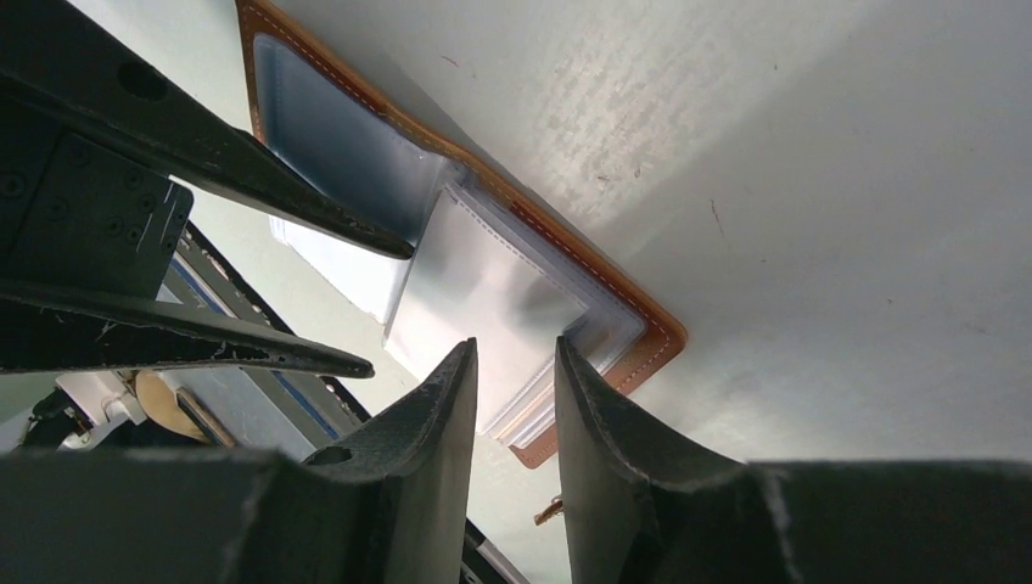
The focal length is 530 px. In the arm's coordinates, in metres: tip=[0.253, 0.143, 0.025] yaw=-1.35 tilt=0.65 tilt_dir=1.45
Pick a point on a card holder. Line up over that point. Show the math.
Card holder: pixel (506, 282)
Going straight down, the gripper lands at: (531, 334)
Offset right in the picture ≈ -0.009 m
Offset up in the picture ≈ 0.015 m
Picture right, in the arm's axes = (cos(yaw), sin(yaw)) = (cos(-1.35), sin(-1.35)) = (0.219, -0.976)
Picture up, in the arm's axes = (-sin(yaw), cos(yaw)) = (0.976, 0.219)
Move = offset right × picture right + offset up × picture up = -0.009 × (0.219, -0.976) + 0.015 × (0.976, 0.219) = (0.013, 0.012) m
Goal = tip + move = (0.253, 0.143) + (0.013, 0.012) = (0.266, 0.155) m
Length of the move = √(0.013² + 0.012²) = 0.018 m
Lined up before moving (within 0.02 m)? 0.018 < 0.02, so yes
